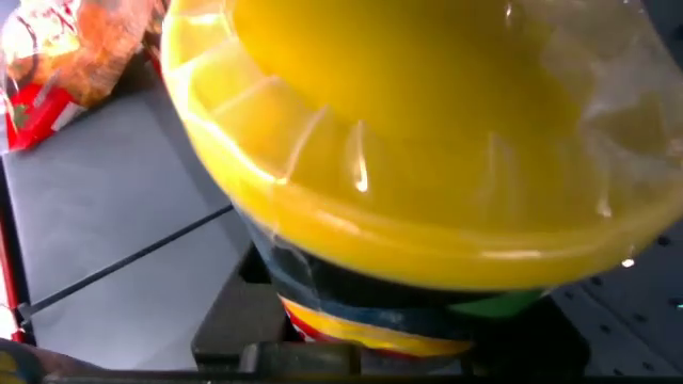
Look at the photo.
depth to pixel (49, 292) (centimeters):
24.3
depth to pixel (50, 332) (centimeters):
22.7
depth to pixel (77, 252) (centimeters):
26.2
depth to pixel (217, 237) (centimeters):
27.3
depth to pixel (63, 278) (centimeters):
24.9
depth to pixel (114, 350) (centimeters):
22.2
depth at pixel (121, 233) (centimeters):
27.3
